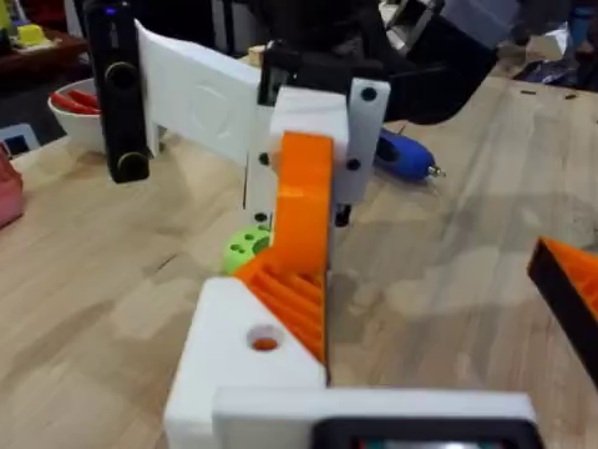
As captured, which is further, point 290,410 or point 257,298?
point 257,298

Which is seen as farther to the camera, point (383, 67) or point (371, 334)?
point (371, 334)

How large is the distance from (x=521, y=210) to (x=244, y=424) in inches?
19.00

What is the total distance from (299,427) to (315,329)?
34 mm

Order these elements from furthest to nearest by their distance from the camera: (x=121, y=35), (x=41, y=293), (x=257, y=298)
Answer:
(x=41, y=293) > (x=121, y=35) > (x=257, y=298)

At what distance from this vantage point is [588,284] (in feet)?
0.549

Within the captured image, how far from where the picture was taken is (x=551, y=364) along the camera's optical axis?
1.101 feet

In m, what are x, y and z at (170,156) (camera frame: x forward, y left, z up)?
(0.617, 0.171, 0.090)

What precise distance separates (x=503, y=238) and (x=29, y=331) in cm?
44.4

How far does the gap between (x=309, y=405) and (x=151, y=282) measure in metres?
0.334

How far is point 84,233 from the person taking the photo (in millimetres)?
479

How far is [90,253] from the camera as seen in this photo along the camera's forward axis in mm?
452

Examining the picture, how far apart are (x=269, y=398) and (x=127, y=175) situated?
264mm

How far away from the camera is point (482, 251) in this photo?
17.57 inches

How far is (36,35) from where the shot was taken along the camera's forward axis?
1.471m

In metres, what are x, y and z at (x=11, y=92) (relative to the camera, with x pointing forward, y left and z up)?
(2.122, 1.290, 0.592)

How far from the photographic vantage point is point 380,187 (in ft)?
1.791

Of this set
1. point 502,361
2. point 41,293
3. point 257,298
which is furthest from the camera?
point 41,293

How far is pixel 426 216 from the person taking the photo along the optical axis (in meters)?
0.496

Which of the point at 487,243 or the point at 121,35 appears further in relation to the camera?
the point at 487,243

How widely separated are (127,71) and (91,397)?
222 mm

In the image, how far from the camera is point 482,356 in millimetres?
344

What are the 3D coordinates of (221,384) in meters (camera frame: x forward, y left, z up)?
(0.121, 0.021, -0.042)
